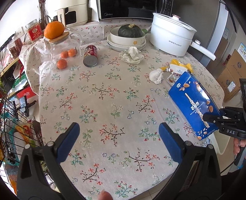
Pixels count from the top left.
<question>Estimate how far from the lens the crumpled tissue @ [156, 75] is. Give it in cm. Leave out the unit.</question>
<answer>26.2</answer>
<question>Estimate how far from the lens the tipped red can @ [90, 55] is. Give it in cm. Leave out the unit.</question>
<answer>27.8</answer>
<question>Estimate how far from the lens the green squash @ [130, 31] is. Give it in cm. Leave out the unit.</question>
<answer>29.2</answer>
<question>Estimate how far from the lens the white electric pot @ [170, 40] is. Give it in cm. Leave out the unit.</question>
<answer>30.8</answer>
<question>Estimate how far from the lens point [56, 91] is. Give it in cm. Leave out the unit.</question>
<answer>25.6</answer>
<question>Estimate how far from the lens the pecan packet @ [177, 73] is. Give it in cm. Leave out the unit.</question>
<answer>26.7</answer>
